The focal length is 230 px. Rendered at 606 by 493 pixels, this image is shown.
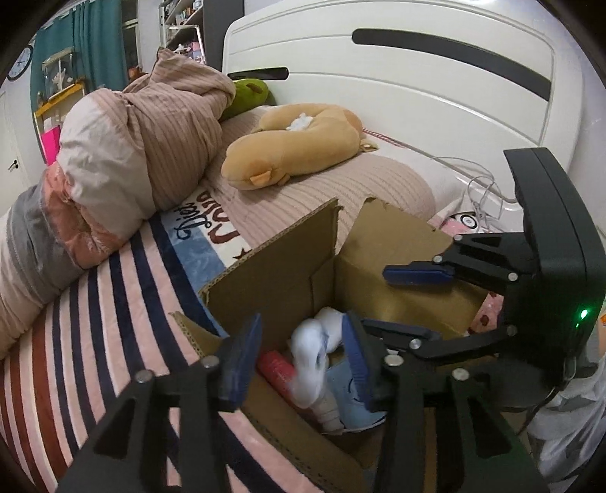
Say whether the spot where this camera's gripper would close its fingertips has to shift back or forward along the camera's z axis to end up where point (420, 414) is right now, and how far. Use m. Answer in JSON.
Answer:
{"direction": "back", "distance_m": 0.079}

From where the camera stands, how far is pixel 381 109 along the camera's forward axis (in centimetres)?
49.2

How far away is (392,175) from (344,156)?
0.11 metres

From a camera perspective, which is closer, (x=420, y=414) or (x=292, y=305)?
(x=420, y=414)

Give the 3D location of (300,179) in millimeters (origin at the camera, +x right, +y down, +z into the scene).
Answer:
(-4, -135, 391)

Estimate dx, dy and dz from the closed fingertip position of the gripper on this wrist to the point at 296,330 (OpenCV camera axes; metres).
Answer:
(-0.006, 0.047, 0.119)

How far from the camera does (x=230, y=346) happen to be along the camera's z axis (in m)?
0.09

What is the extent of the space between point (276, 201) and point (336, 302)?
0.19m

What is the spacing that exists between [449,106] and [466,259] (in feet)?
1.49

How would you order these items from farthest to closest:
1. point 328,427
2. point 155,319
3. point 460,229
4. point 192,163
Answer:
point 192,163, point 460,229, point 155,319, point 328,427

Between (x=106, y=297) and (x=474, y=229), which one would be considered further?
(x=474, y=229)

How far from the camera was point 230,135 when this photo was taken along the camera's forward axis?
54.2 centimetres

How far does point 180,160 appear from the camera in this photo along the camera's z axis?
412 millimetres

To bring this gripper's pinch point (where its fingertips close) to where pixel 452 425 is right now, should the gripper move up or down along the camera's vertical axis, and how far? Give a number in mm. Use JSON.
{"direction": "down", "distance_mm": 21}

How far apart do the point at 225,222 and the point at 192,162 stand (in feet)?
0.54

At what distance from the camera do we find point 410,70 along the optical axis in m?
0.37

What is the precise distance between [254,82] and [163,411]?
34.25 inches

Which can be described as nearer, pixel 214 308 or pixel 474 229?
pixel 214 308

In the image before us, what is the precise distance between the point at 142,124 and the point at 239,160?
0.23m

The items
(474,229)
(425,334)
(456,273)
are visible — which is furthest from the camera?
(474,229)

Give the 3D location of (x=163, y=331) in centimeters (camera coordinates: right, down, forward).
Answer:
(-20.7, 11.1, 28.8)

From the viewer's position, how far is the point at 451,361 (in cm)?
10.4

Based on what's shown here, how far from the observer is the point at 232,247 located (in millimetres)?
401

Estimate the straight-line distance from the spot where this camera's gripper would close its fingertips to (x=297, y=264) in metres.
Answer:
0.07

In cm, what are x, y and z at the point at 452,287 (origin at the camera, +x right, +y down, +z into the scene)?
(12.6, 2.6, 16.5)

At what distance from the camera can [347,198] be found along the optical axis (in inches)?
12.71

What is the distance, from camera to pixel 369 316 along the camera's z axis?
0.811 feet
